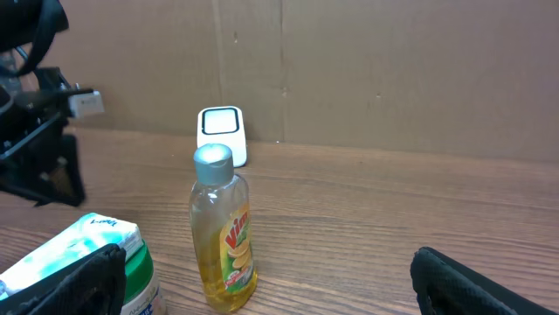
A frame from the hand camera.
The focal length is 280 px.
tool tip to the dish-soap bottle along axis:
120 mm
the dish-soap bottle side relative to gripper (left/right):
left
